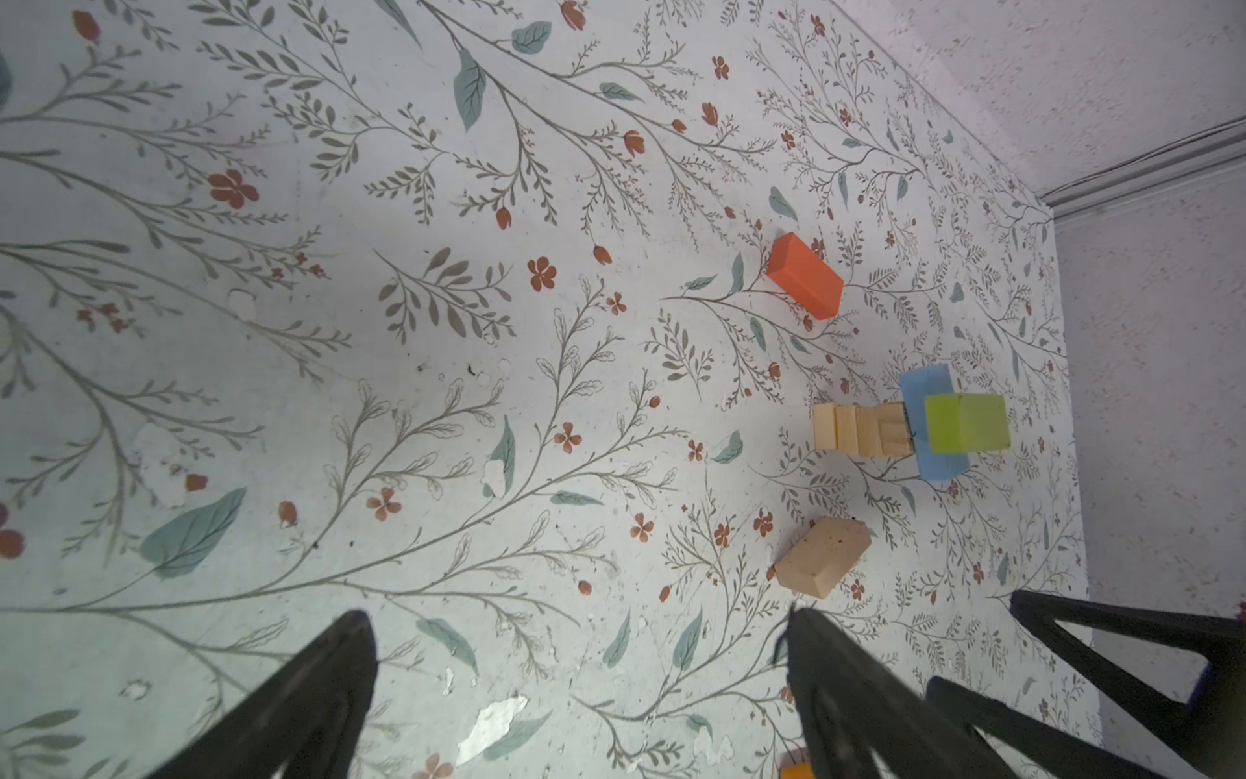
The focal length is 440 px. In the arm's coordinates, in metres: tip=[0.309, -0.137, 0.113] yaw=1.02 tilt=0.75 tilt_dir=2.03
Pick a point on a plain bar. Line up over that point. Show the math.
Plain bar: pixel (822, 556)
Spot straight below the gripper: (469, 546)
Error right in the image ~ 0.207 m
Error up in the image ~ -0.020 m
Image right, in the arm's axes = (cos(yaw), sin(yaw)) = (cos(1.02), sin(1.02)) = (0.523, 0.852)
Image up, in the arm's axes = (-sin(yaw), cos(yaw)) = (-0.852, 0.523)
Move = error right * image right + error up * image up = 0.207 * (0.523, 0.852) + (-0.020) * (-0.852, 0.523) = (0.125, 0.166) m
Target = tip + move = (0.309, -0.137) + (0.125, 0.166) = (0.434, 0.029) m
Distance to move = sqrt(0.125**2 + 0.166**2) = 0.208 m
Lined up before the move (within 0.02 m)? 0.208 >= 0.02, so no
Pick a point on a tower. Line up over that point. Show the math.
Tower: pixel (945, 426)
Spot straight below the gripper: (469, 546)
Error right in the image ~ 0.232 m
Error up in the image ~ 0.050 m
Image right, in the arm's axes = (cos(yaw), sin(yaw)) = (cos(1.02), sin(1.02)) = (0.523, 0.852)
Image up, in the arm's axes = (-sin(yaw), cos(yaw)) = (-0.852, 0.523)
Move = error right * image right + error up * image up = 0.232 * (0.523, 0.852) + 0.050 * (-0.852, 0.523) = (0.079, 0.224) m
Target = tip + move = (0.309, -0.137) + (0.079, 0.224) = (0.388, 0.087) m
Distance to move = sqrt(0.079**2 + 0.224**2) = 0.238 m
Lined up before the move (within 0.02 m)? 0.238 >= 0.02, so no
